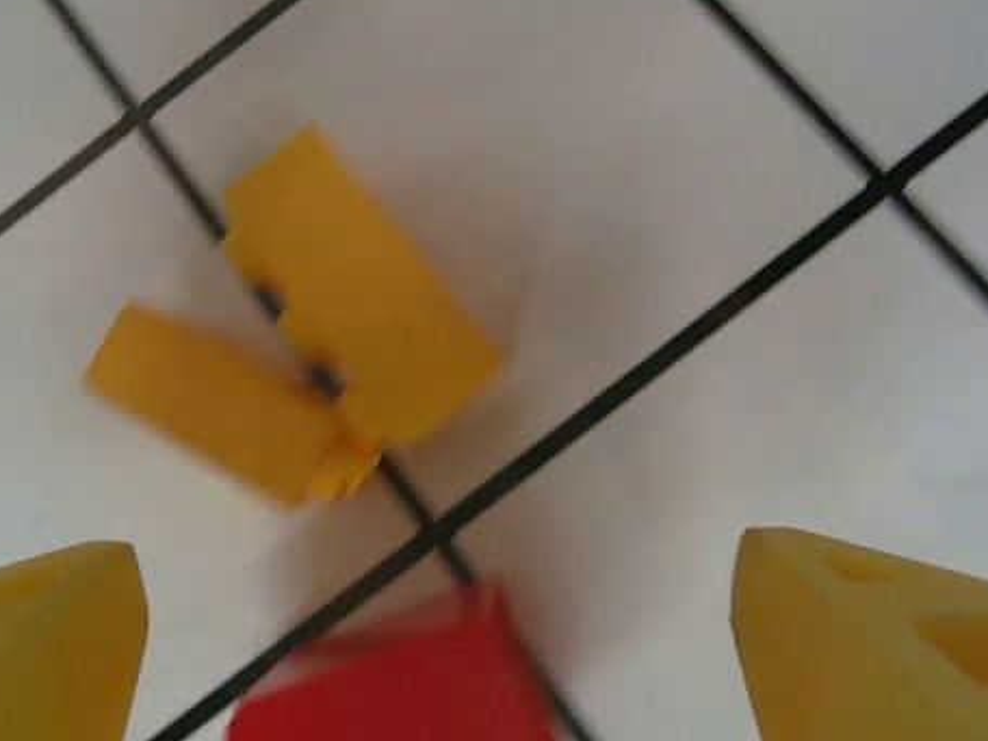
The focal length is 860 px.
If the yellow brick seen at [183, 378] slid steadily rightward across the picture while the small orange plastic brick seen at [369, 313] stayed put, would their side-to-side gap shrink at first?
Yes
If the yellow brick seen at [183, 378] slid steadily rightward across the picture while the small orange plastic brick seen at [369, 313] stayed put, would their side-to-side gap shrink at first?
Yes
